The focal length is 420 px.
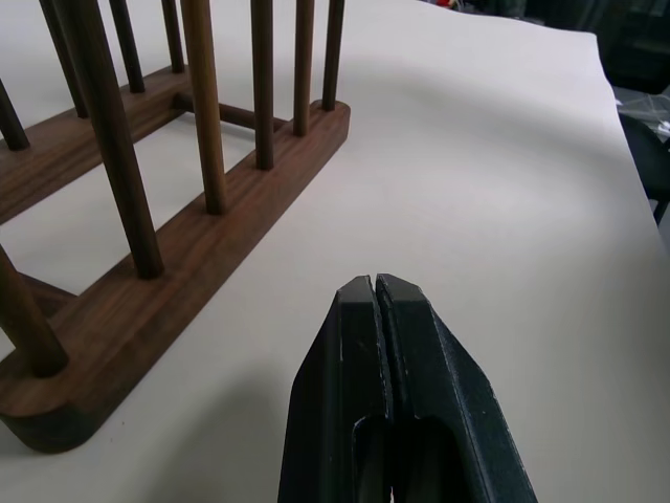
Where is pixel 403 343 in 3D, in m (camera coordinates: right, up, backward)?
(0.011, -0.015, -0.070)

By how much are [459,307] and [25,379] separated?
0.440 feet

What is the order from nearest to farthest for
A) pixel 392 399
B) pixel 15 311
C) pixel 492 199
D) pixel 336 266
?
pixel 392 399 < pixel 15 311 < pixel 336 266 < pixel 492 199

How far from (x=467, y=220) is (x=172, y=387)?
0.478 ft

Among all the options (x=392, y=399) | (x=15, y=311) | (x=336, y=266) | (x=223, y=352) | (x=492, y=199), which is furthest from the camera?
(x=492, y=199)

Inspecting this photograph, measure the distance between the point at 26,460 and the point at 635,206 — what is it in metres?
0.28

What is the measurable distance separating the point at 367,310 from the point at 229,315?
7.8 cm

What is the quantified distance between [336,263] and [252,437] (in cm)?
7.5

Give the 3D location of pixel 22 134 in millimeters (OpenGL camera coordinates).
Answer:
(-133, 51, -174)

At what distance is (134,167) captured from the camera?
0.349 feet

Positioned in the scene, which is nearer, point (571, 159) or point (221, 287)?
point (221, 287)

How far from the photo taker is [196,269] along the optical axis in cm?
13.5

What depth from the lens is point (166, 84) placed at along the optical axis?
0.792 ft

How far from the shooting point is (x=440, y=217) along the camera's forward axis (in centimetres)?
19.7

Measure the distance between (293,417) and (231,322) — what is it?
8.2cm

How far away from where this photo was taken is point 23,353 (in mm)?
96

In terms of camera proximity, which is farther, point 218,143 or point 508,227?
point 508,227

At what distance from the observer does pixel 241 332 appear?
0.451 ft

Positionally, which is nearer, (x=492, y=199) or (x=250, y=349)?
(x=250, y=349)

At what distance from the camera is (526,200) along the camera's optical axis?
0.22m

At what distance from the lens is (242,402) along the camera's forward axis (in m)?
0.12

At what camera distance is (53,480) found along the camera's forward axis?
0.328ft

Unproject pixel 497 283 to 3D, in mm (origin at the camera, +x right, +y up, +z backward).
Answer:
(66, -12, -167)
